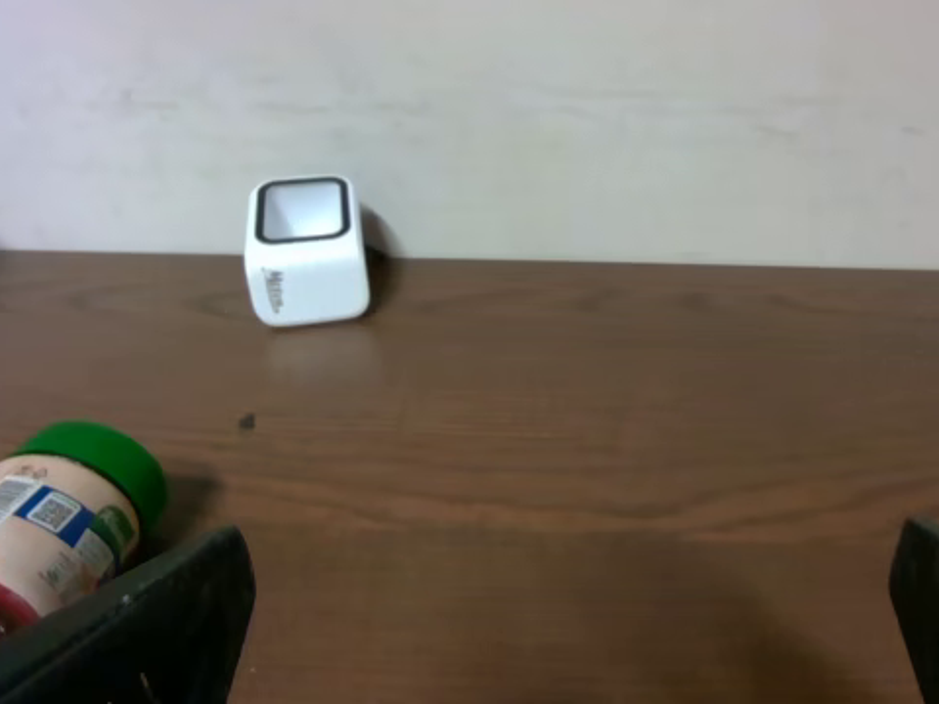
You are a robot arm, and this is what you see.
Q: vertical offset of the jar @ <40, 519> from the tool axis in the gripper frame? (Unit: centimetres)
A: Move the gripper 9.0 cm down.
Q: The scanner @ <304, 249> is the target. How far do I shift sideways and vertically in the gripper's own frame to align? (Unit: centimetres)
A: Go 19.7 cm left and 5.7 cm down.
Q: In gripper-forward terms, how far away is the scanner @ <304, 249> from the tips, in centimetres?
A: 39.0 cm more.
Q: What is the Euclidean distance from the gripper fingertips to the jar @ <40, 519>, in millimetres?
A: 254 mm.
